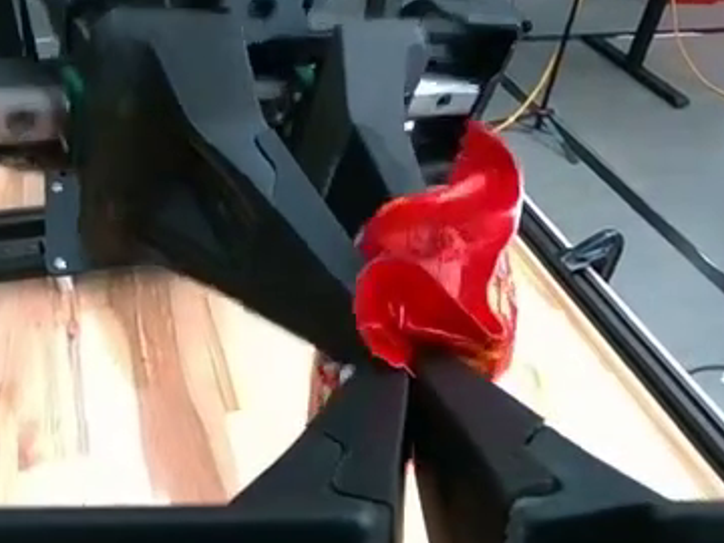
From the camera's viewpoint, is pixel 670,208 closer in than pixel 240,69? nope
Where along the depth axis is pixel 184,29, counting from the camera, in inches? 4.9
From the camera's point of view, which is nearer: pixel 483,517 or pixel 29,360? pixel 483,517
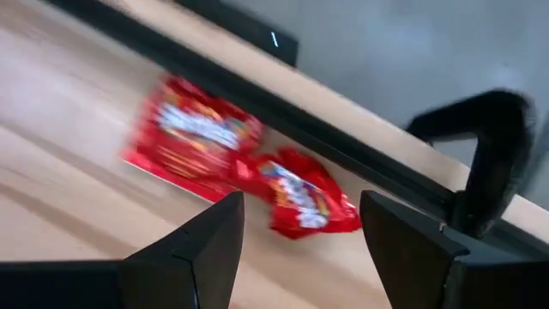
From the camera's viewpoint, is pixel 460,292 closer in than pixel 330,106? yep
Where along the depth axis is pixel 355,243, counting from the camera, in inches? 7.8
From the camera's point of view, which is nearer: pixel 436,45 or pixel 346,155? pixel 346,155
